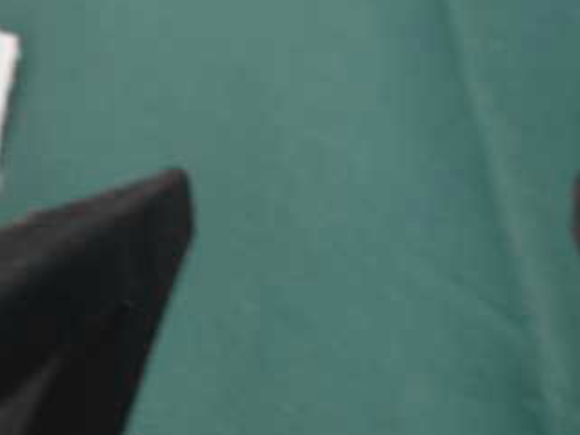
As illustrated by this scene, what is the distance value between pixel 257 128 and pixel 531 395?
99 mm

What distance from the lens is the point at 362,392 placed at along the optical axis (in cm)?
27.6

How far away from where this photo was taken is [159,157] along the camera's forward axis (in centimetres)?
30.7

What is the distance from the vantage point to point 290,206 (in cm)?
30.0

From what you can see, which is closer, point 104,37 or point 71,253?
point 71,253

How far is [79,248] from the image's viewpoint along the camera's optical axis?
0.119 metres

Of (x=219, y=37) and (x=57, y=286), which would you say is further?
(x=219, y=37)

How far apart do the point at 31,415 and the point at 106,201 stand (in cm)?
2.6

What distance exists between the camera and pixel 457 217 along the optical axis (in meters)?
0.298

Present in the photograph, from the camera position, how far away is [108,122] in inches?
12.31

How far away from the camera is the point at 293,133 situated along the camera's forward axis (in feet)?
1.019

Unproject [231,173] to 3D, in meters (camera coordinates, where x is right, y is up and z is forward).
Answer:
(-0.015, 0.011, 0.305)

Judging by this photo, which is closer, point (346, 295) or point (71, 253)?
point (71, 253)

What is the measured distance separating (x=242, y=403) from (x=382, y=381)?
33mm

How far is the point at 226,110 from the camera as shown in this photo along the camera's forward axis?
314 mm

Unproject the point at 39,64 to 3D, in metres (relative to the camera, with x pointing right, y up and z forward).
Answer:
(-0.067, 0.041, 0.321)

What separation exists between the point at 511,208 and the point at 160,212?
171 millimetres

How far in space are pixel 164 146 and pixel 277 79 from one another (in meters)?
0.036

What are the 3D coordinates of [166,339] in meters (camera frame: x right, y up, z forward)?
(-0.029, -0.029, 0.283)

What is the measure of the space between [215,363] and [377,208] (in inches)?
2.23

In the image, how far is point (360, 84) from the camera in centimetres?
31.8
